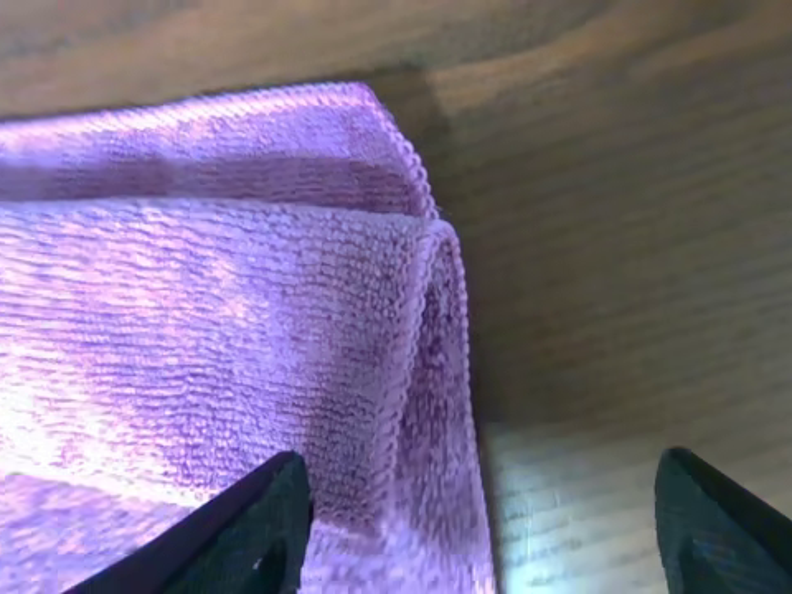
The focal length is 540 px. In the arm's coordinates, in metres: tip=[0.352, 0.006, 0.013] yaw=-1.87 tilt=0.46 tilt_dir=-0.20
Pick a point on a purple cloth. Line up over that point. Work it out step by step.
Purple cloth: pixel (210, 286)
Where the gripper would land: (478, 465)
Error right in the picture ≈ -0.052 m
Error up in the picture ≈ 0.036 m
Picture right, in the arm's axes = (cos(yaw), sin(yaw)) = (cos(-1.87), sin(-1.87)) = (-0.295, -0.956)
Picture up, in the arm's axes = (-sin(yaw), cos(yaw)) = (0.956, -0.295)
Move = error right · picture right + error up · picture up = -0.052 · (-0.295, -0.956) + 0.036 · (0.956, -0.295) = (0.050, 0.039) m
Target = tip + move = (0.352, 0.006) + (0.050, 0.039) = (0.402, 0.045) m
Length of the move = √(0.050² + 0.039²) = 0.063 m
Already lined up (within 0.02 m)? 0.063 ≥ 0.02, so no
